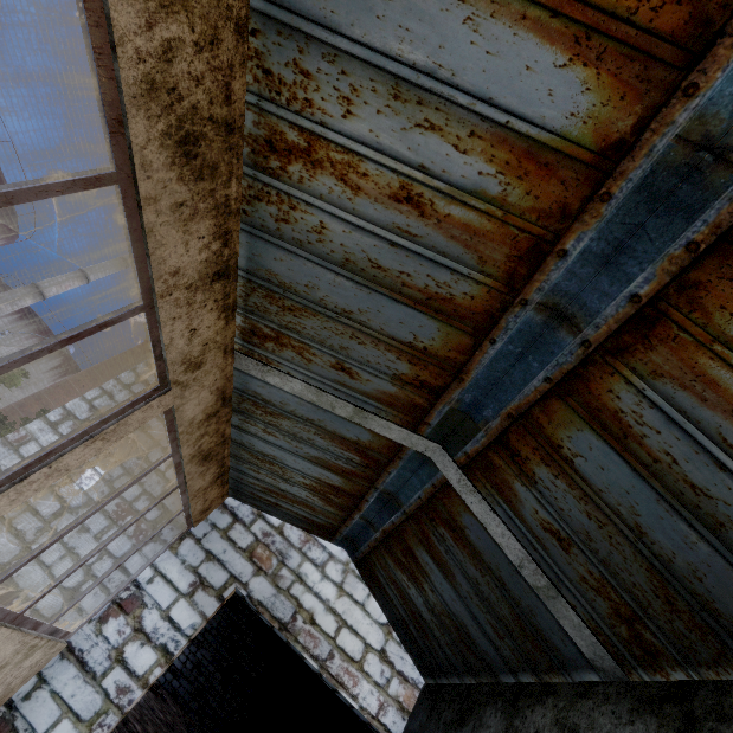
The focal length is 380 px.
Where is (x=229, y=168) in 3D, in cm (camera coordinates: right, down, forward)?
(-68, -98, 188)

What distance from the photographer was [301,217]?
6.73 feet

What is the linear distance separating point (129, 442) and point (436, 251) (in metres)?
5.40

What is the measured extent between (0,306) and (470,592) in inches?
4218

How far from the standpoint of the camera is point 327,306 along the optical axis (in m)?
2.42

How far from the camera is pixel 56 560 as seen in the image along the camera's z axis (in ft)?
14.4

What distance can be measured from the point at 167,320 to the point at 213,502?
356 cm

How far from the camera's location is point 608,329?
1811 mm

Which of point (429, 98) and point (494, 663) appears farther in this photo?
point (494, 663)

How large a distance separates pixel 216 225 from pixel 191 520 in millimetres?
4111

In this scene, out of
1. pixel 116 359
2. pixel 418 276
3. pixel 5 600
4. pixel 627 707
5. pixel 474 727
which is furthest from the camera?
pixel 116 359

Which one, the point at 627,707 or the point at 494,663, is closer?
the point at 627,707

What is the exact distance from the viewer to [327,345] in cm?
266

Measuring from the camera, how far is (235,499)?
5356 millimetres

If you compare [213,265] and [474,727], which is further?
[474,727]

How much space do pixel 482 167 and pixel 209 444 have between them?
3349 millimetres

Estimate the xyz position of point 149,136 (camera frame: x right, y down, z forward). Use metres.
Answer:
(-0.85, -0.90, 1.49)

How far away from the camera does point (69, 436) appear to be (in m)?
2.21

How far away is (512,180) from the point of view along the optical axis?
5.32 feet

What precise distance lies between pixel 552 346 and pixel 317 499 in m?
3.35

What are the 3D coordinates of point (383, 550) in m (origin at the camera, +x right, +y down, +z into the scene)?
(0.19, 2.15, 4.42)

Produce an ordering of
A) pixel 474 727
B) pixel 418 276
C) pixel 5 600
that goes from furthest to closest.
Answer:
pixel 5 600
pixel 474 727
pixel 418 276

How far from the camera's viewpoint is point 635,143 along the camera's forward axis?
1.42m
